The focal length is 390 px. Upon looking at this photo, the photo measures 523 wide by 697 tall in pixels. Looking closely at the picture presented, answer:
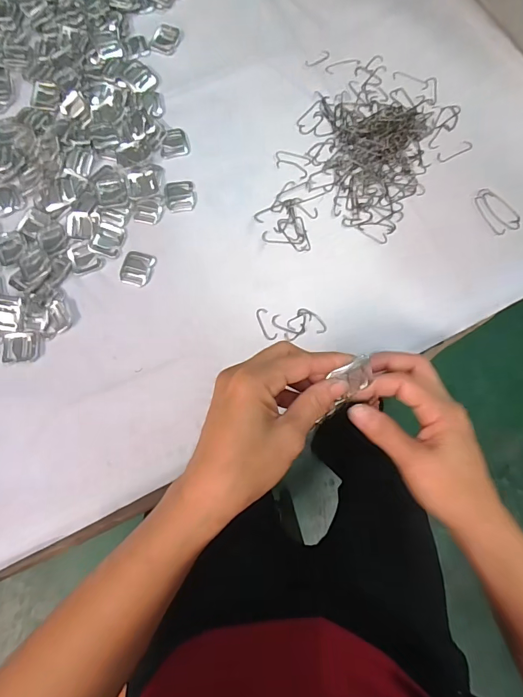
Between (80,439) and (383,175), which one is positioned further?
(383,175)

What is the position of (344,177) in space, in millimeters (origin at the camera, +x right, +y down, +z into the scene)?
(90, -185, 424)

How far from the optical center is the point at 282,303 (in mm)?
390

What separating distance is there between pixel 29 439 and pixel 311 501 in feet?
2.82

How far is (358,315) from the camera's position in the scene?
1.278 ft

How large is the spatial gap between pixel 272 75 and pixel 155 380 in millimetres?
378

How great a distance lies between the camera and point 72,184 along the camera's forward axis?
418 millimetres

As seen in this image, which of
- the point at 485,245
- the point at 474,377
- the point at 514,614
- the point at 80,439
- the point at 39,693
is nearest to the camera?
the point at 39,693

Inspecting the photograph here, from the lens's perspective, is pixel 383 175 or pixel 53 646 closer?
pixel 53 646

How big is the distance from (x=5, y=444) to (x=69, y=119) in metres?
0.35

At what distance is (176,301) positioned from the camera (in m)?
0.40

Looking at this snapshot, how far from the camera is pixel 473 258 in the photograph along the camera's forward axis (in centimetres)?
40.6

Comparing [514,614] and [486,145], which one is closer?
[514,614]

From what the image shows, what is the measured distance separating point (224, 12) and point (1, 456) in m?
0.56

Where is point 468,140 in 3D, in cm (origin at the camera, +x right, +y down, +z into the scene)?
(23.2, -23.3, 44.1)

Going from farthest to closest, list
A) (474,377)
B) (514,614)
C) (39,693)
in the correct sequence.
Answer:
(474,377) > (514,614) > (39,693)

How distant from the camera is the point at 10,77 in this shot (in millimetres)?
454

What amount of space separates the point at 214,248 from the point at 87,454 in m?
0.23

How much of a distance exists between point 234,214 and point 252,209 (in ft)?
0.06

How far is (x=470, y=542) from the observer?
0.25 meters

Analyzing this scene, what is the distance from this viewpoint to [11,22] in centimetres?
47.2

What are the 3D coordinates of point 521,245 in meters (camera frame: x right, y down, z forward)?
(0.268, -0.107, 0.405)

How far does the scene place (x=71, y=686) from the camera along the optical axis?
21.7 cm
